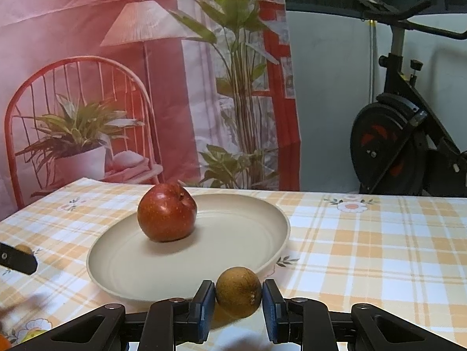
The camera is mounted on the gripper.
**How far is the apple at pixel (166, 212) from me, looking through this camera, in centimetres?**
Around 28.2 centimetres.

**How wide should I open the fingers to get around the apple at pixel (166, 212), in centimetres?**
Around 6.3 centimetres.

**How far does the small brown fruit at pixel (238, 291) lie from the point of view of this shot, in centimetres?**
Around 13.6 centimetres.

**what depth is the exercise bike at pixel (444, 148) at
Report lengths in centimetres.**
Around 70.8 centimetres.

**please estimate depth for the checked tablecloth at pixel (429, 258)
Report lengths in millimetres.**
Around 226 millimetres.

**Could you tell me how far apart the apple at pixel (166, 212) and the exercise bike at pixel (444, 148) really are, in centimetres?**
Around 84.2 centimetres.

